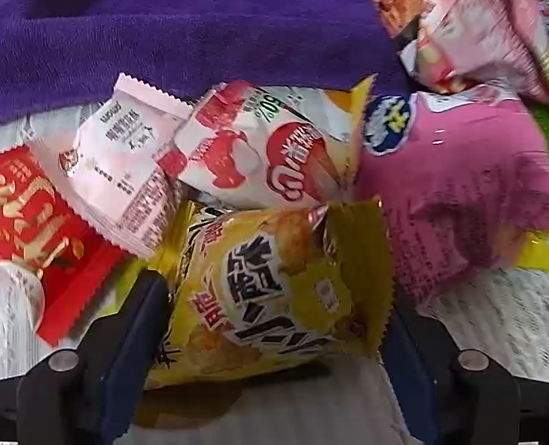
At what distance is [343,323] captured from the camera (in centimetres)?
9.3

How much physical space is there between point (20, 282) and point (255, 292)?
0.245ft

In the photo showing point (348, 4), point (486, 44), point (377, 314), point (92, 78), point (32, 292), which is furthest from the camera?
point (348, 4)

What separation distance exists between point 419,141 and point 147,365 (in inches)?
4.19

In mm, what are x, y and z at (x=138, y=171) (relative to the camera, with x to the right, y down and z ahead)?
(-45, -16, 131)

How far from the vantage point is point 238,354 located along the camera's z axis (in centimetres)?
9.7

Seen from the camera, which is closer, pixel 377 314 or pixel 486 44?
pixel 377 314

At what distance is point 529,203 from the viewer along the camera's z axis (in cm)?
12.3

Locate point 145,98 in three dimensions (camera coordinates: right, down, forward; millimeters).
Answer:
(-50, -47, 150)

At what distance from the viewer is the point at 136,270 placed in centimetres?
13.3

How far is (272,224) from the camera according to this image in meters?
0.092

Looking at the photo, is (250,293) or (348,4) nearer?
(250,293)

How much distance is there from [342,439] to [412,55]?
151 millimetres

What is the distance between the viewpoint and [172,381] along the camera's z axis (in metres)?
0.107

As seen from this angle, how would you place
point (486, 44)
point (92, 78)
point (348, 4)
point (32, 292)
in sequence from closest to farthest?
point (32, 292) < point (486, 44) < point (92, 78) < point (348, 4)

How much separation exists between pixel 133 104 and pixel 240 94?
45 mm

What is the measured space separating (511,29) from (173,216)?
144 mm

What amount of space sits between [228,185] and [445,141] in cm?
7.5

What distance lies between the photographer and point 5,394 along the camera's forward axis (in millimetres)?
67

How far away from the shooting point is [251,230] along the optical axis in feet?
0.312

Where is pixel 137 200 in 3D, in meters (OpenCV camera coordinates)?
(-0.044, -0.007, 0.129)

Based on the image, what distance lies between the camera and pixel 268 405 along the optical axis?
12.1cm
